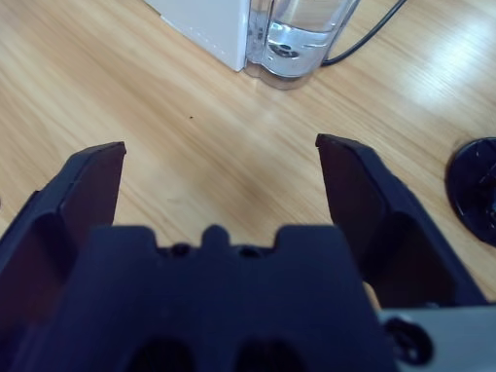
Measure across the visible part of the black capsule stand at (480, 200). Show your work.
True span ≈ 9.9 cm
Endpoints: (480, 138), (480, 240)
Span in pixels = 240 - 138 = 102 px
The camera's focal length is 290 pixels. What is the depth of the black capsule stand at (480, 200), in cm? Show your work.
Depth = focal length × true span / span in pixels = 290 × 9.9 / 102 = 28.1 cm
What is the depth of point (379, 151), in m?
0.294
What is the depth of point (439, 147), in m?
0.292
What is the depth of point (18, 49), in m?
0.349
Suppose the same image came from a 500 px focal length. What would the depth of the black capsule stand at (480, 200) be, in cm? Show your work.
Depth = focal length × true span / span in pixels = 500 × 9.9 / 102 = 48.5 cm
